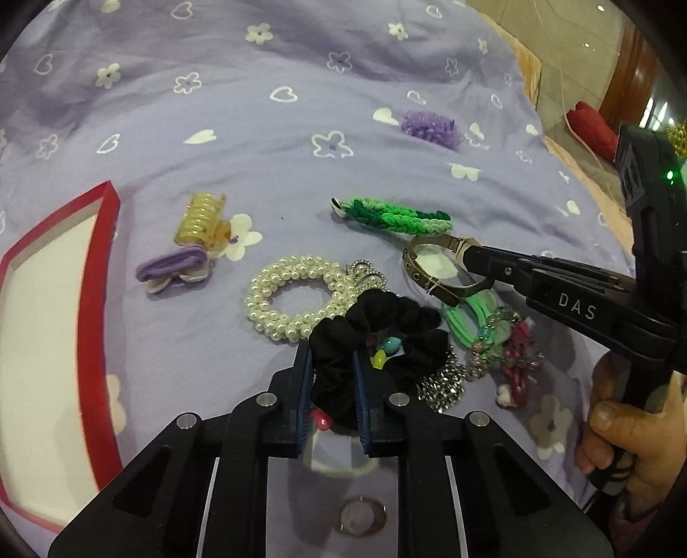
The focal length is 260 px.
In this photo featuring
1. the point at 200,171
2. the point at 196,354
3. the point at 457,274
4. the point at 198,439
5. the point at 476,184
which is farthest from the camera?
the point at 476,184

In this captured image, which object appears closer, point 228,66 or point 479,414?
point 479,414

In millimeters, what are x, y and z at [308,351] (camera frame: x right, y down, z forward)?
(-10, 30, 112)

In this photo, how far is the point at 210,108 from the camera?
25.5 cm

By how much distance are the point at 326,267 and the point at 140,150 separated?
25.8cm

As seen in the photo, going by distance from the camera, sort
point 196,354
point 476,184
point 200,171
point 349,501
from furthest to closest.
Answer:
point 476,184 → point 200,171 → point 196,354 → point 349,501

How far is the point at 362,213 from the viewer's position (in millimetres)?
182

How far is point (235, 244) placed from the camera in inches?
6.83

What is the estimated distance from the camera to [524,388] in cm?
12.2

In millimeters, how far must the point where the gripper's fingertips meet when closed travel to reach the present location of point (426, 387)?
58

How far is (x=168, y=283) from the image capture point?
14.9 centimetres

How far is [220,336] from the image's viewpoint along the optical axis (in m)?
0.139

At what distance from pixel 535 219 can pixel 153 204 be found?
1.278 ft

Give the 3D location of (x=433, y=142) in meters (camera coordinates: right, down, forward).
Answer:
(0.124, -0.171, 0.274)

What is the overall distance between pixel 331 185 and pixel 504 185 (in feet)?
0.639

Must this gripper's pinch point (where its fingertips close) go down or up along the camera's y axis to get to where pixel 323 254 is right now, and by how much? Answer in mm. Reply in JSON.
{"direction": "up", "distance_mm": 54}

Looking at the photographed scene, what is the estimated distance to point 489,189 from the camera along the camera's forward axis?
9.07 inches

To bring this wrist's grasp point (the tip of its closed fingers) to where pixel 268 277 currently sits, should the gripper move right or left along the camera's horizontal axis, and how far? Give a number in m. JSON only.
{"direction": "left", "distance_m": 0.037}

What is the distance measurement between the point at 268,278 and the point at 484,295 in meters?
0.140

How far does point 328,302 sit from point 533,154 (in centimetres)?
63.5

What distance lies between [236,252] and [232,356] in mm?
72

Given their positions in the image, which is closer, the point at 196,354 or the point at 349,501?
the point at 349,501

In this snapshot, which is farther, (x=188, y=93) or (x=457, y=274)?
(x=188, y=93)

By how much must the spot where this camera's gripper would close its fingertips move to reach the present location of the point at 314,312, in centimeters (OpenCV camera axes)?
(-0.9, -1.8, 1.7)

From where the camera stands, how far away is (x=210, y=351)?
0.134 metres

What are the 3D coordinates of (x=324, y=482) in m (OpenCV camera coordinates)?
(-0.003, 0.095, 0.100)

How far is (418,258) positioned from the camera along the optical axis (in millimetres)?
185
